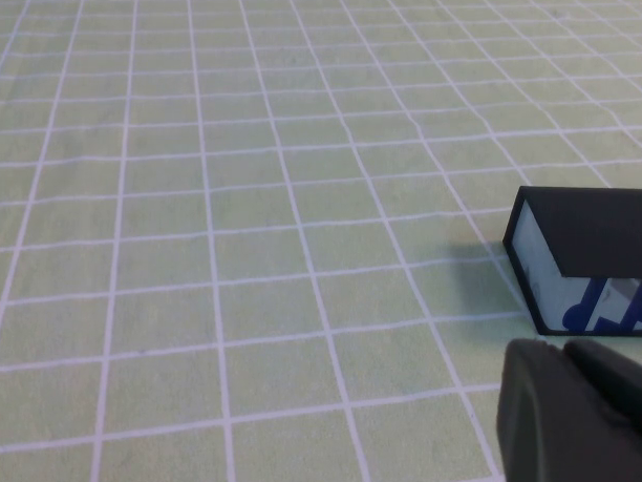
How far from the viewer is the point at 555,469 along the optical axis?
6.9cm

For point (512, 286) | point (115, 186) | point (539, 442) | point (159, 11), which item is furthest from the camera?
point (159, 11)

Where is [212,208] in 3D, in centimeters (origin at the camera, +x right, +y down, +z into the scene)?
(-6.1, -1.8, 35.4)

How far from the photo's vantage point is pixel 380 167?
393 mm

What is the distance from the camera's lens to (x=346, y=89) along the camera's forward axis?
47.4 cm

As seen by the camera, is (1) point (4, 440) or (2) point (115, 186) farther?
(2) point (115, 186)

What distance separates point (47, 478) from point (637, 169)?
0.367 m

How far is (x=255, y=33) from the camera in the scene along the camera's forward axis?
1.805 ft

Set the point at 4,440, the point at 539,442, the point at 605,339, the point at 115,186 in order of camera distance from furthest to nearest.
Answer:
the point at 115,186 → the point at 605,339 → the point at 4,440 → the point at 539,442

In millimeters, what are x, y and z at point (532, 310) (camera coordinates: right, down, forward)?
(99, 32, 299)

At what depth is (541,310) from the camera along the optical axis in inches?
11.55

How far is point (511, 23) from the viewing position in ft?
1.922

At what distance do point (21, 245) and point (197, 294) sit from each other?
0.099m

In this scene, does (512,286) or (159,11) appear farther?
(159,11)

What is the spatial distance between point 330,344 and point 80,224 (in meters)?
0.155

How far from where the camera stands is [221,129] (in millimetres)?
422

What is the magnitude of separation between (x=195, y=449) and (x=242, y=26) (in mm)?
420

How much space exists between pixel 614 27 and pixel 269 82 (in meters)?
0.333

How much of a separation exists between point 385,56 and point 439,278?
267mm

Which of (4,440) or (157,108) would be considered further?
(157,108)

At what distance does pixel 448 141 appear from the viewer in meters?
0.421

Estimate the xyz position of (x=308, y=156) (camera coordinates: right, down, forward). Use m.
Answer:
(-0.008, -0.053, 0.399)

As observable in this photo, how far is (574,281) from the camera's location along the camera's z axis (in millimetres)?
278
